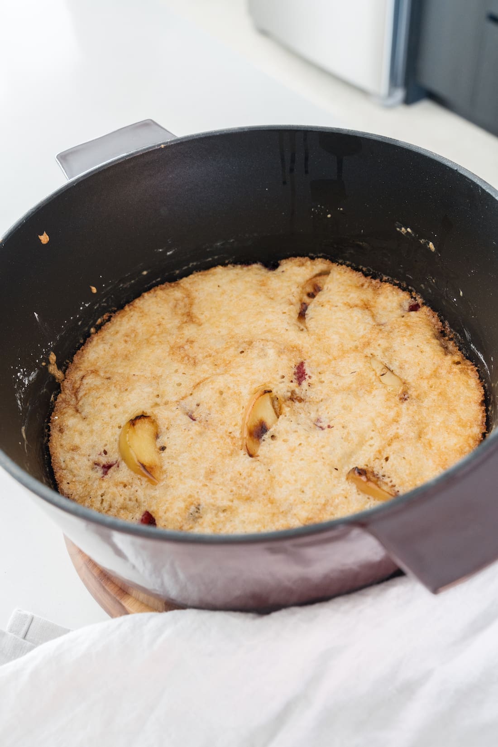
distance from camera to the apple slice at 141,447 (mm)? It's roughly 571 millimetres from the lens.
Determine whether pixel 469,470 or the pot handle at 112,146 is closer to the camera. Closer: pixel 469,470
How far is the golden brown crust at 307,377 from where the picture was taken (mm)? I'd estimate 596 millimetres.
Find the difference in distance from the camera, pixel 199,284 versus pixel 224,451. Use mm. Pixel 199,284 is farther by 90 millimetres.
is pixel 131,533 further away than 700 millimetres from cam no
